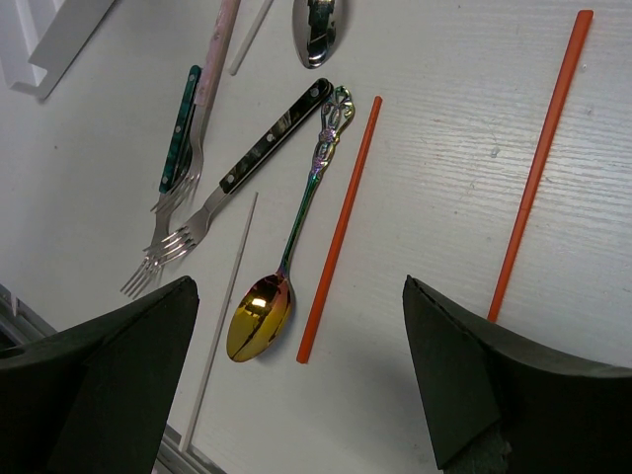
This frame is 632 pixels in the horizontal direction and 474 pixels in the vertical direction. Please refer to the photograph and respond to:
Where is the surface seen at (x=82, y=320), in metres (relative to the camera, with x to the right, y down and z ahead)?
(-0.260, 0.086, 0.426)

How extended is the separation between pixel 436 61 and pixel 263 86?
135 mm

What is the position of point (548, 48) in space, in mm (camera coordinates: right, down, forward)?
(124, -104, 204)

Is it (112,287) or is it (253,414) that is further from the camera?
(112,287)

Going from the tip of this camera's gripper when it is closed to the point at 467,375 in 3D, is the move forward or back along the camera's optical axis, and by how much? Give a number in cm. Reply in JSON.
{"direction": "back", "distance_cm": 6.2}

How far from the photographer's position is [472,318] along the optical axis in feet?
0.334

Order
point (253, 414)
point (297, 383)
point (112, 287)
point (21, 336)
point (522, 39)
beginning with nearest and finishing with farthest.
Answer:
point (522, 39)
point (297, 383)
point (253, 414)
point (112, 287)
point (21, 336)

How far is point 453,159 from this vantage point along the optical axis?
0.747ft

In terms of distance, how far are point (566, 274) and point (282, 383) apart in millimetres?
197

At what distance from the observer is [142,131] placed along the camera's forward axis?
0.381 m

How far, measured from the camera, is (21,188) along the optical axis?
51.4cm

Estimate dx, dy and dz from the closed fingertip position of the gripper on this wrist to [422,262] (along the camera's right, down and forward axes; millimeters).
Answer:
(71, -5, 86)

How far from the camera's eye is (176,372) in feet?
0.415

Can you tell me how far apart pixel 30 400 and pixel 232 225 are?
258mm

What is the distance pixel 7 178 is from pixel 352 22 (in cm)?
53.6

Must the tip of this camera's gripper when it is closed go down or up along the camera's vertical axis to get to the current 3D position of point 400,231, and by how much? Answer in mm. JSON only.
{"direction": "up", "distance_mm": 24}

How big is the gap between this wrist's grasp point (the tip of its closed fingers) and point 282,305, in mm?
126

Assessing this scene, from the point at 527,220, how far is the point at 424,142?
0.247 feet

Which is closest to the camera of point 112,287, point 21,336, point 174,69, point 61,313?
point 174,69

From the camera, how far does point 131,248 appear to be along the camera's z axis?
384 mm

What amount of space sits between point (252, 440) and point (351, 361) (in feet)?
0.367

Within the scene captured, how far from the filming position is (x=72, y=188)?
1.462ft

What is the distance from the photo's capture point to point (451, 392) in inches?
3.81

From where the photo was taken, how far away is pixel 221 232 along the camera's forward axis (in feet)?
1.054

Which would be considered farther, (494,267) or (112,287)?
(112,287)

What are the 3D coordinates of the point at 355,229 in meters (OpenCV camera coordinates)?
(0.026, -0.009, 0.259)

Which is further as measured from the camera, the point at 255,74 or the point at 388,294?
the point at 255,74
